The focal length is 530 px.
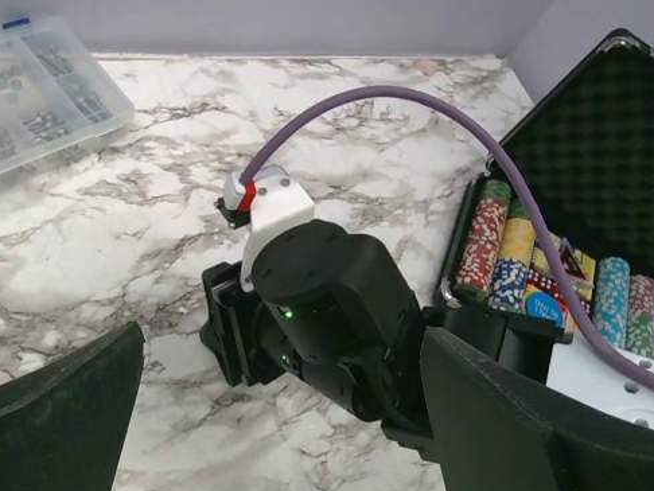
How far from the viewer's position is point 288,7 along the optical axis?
2.087 ft

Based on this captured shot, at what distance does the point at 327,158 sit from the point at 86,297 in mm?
321

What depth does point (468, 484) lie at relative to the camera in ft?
0.356

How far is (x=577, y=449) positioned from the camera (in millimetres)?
67

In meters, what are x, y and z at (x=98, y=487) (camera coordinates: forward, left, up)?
(0.115, 0.053, -0.056)

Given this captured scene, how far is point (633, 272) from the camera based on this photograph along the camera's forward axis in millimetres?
707

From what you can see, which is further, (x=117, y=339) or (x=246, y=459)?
(x=246, y=459)

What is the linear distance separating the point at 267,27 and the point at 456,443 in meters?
0.625

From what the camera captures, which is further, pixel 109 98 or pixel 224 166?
pixel 224 166

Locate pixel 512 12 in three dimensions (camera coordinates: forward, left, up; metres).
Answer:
(0.828, -0.280, 0.353)

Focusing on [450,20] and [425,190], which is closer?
[425,190]

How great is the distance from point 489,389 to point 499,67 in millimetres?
889

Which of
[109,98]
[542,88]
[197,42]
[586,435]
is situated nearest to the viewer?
[586,435]

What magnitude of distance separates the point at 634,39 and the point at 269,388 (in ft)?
1.592

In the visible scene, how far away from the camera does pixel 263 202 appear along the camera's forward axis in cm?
34.7

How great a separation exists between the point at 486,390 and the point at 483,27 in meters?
0.843

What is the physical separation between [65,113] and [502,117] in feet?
2.018

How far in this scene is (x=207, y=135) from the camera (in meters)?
0.586

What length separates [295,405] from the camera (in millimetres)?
476

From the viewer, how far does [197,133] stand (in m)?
0.581

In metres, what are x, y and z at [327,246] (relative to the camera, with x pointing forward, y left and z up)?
(0.275, 0.000, -0.001)

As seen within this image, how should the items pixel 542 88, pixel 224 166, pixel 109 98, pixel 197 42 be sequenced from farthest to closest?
pixel 542 88
pixel 197 42
pixel 224 166
pixel 109 98

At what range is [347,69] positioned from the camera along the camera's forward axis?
0.735 m
